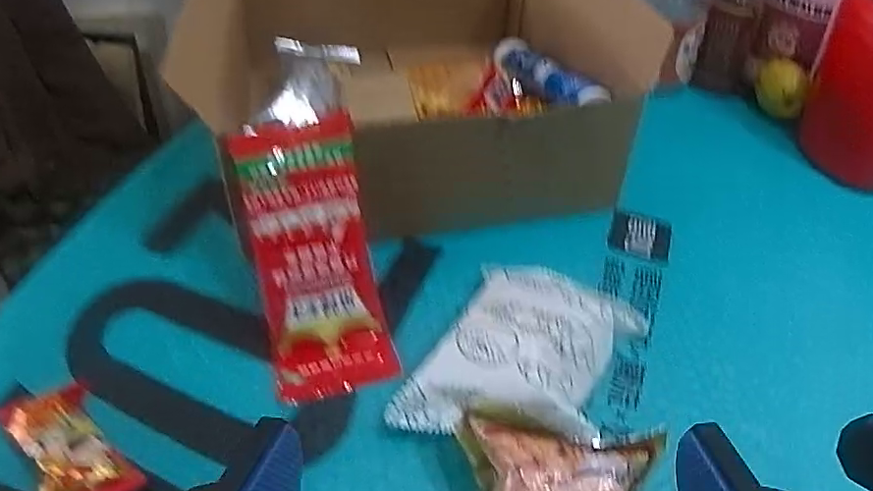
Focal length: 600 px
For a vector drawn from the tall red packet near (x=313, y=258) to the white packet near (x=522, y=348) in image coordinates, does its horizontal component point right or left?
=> right
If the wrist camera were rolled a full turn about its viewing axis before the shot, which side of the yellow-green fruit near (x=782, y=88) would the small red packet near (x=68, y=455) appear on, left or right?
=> left
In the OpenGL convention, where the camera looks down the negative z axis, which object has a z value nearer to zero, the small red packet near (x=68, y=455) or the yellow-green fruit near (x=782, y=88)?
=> the small red packet
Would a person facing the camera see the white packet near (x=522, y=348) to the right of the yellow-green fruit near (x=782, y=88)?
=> yes
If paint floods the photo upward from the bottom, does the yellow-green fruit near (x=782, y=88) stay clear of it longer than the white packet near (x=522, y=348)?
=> yes
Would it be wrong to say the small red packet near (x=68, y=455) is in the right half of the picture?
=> yes
